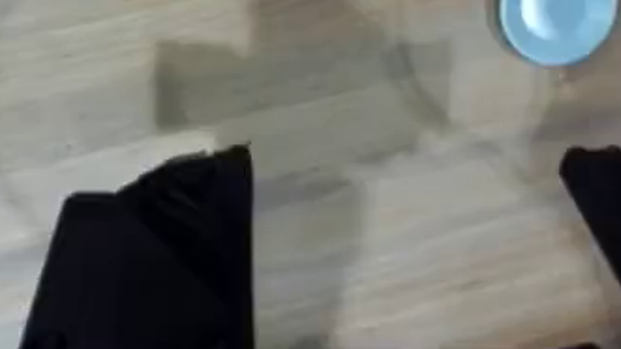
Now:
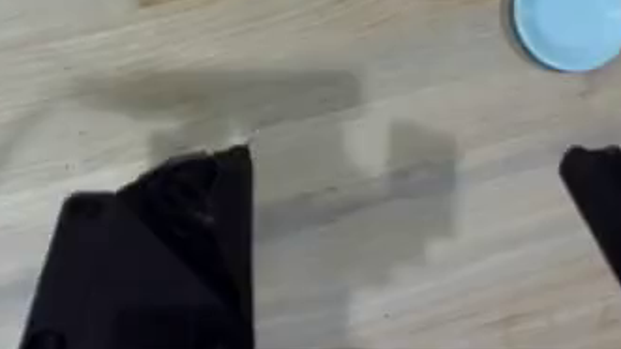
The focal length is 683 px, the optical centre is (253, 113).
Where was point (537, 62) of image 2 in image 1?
[519, 55]
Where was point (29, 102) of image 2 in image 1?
[31, 87]
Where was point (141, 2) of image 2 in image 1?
out of view
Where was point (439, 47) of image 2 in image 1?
[425, 38]
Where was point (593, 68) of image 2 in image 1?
[573, 61]
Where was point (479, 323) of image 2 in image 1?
[443, 288]
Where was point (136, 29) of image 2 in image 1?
[131, 18]
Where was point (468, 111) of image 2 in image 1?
[447, 99]
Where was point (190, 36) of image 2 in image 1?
[184, 26]
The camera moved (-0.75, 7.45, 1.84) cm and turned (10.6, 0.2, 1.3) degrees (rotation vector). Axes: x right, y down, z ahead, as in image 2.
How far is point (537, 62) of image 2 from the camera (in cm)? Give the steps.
Match in image 1: (519, 55)
Lens distortion: small
Without the rotation = (519, 55) rotated by (-10.6, -0.2, -1.3) degrees = (516, 176)
Shift in y = 176 - 62 = 114 px
Pixels from centre = 176 - 113 = 63 px
Depth = (focal length × move down - pixels from centre × move ahead) / shift = (683 × 7.45 - 63 × 1.84) / 114 = (5088.35 - 115.92) / 114 = 4972.43 / 114 = 43.6 cm
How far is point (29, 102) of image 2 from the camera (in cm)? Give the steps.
Match in image 1: (31, 87)
Lens distortion: small
Without the rotation = (31, 87) rotated by (-10.6, -0.2, -1.3) degrees = (27, 219)
Shift in y = 219 - 102 = 117 px
Pixels from centre = 219 - 113 = 106 px
Depth = (focal length × move down - pixels from centre × move ahead) / shift = (683 × 7.45 - 106 × 1.84) / 117 = (5088.35 - 195.04) / 117 = 4893.31 / 117 = 41.8 cm
